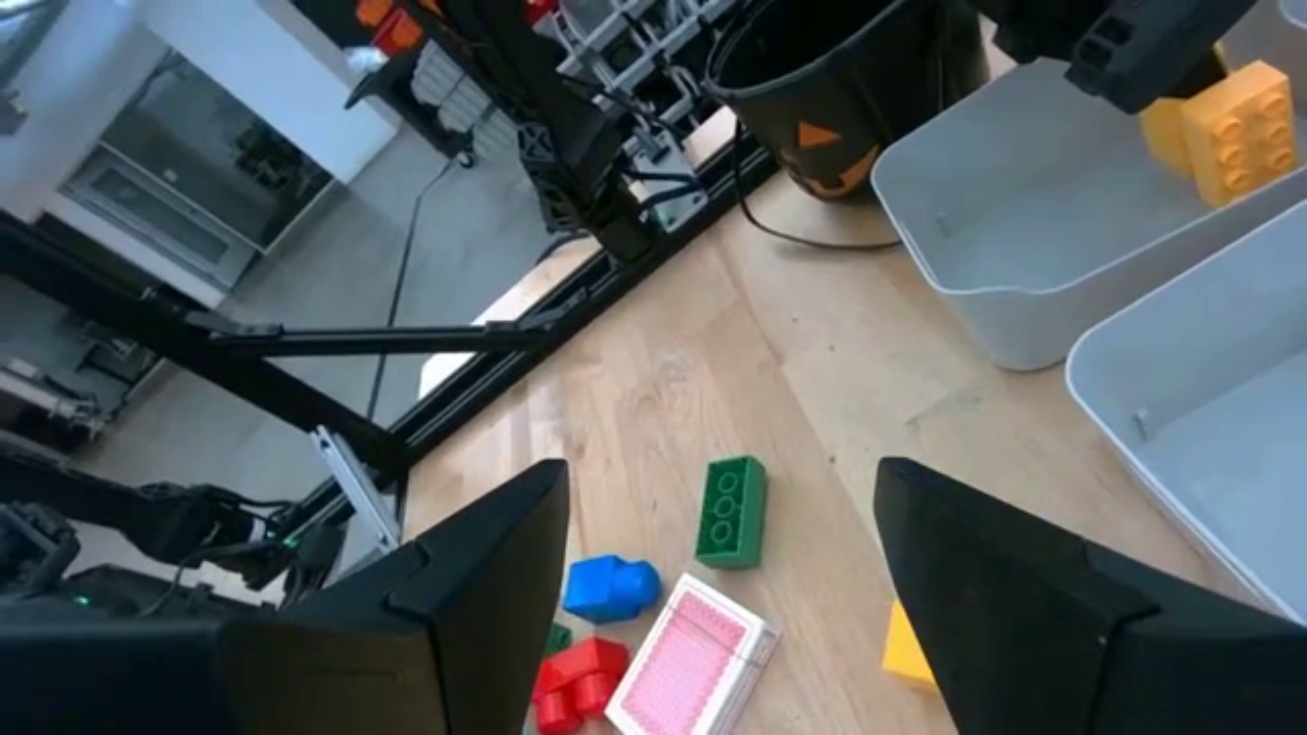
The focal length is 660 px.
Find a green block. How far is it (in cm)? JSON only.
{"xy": [728, 550], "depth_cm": 38.3}
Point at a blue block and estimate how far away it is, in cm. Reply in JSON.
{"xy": [615, 584], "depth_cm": 40.6}
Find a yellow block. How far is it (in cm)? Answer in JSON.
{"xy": [1236, 121], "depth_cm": 28.0}
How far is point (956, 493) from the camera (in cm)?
8.8
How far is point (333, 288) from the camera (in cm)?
451.2
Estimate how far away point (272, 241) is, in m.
5.364
